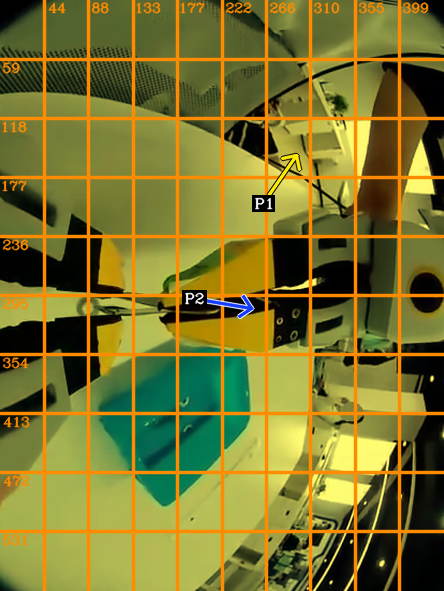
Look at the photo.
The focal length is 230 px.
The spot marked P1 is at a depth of two hundred seventy-eight centimetres.
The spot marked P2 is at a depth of ten centimetres.
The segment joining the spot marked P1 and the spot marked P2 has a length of three hundred fifty-seven centimetres.
